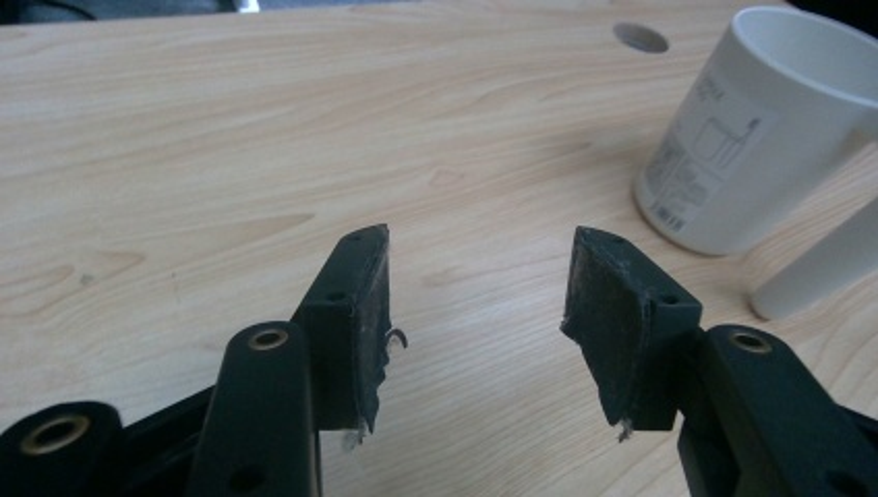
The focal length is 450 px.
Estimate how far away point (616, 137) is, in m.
0.294
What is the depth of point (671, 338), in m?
0.075
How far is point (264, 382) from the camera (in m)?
0.062
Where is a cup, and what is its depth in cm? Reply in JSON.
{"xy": [775, 119], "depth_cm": 17.5}
